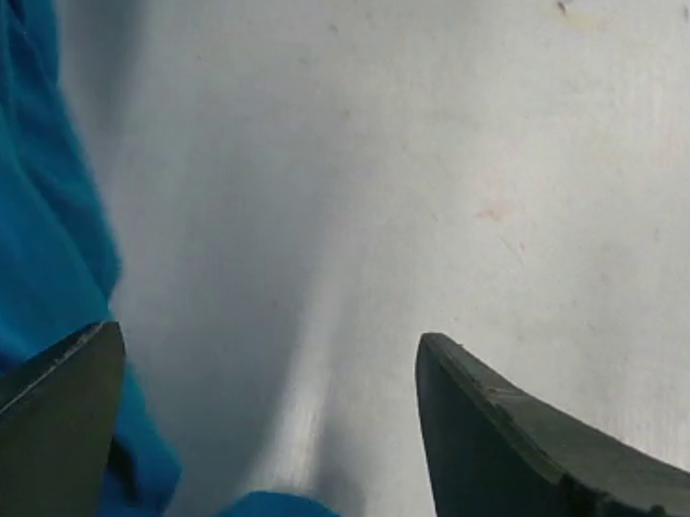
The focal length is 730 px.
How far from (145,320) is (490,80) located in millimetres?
181

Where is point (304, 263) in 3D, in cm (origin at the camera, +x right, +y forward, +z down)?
(-1.8, 30.9, 0.2)

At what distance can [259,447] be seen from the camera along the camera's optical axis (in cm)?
29.0

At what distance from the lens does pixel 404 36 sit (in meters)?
0.333

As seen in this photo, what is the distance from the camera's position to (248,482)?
11.27 inches

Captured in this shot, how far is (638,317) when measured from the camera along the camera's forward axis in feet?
0.943

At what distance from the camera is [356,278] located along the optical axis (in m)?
0.304

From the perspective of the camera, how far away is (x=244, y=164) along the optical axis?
1.064ft

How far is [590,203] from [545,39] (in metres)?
0.077

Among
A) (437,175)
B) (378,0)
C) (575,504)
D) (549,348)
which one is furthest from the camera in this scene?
(378,0)

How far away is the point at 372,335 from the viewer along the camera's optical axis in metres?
0.297

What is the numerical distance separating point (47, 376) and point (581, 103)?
10.42 inches

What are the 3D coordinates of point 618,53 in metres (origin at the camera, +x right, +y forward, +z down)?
(0.115, 0.319, -0.087)

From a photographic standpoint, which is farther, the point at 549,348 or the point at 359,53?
the point at 359,53

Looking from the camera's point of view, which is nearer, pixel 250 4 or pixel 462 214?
pixel 462 214

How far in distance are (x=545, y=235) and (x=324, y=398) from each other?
0.110 m

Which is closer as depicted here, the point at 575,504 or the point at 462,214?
the point at 575,504

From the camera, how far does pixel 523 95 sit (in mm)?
318

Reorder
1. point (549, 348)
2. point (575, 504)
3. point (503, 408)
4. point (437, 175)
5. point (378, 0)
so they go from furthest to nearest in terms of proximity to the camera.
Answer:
point (378, 0) → point (437, 175) → point (549, 348) → point (503, 408) → point (575, 504)

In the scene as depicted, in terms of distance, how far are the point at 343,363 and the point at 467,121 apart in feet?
0.380

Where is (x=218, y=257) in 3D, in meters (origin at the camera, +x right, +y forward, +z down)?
(-0.055, 0.314, 0.000)

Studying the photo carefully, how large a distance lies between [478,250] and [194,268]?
0.394 feet

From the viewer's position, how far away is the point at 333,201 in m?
0.315
